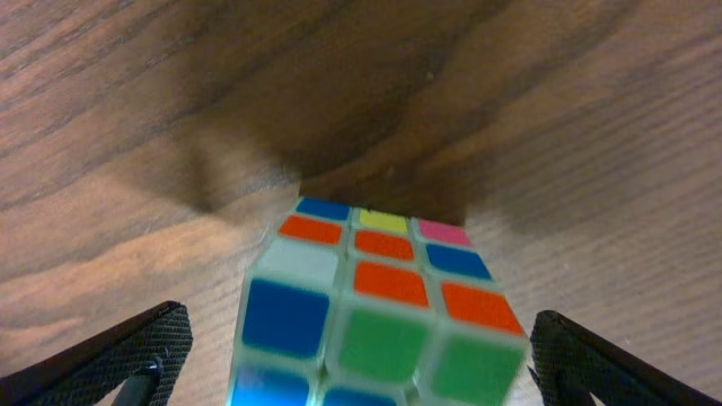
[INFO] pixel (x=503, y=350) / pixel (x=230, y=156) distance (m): 0.095
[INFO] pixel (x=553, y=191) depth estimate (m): 0.116
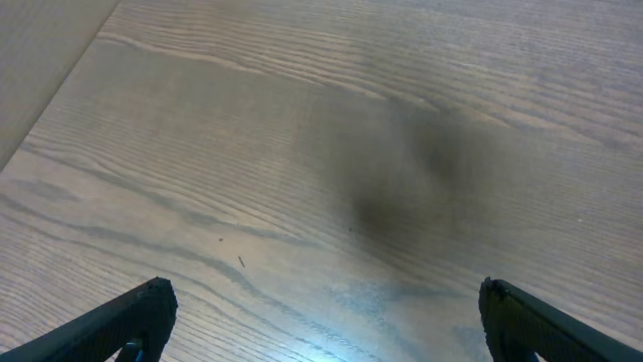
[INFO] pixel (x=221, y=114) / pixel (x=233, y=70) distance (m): 0.065
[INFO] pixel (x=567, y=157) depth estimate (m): 0.323
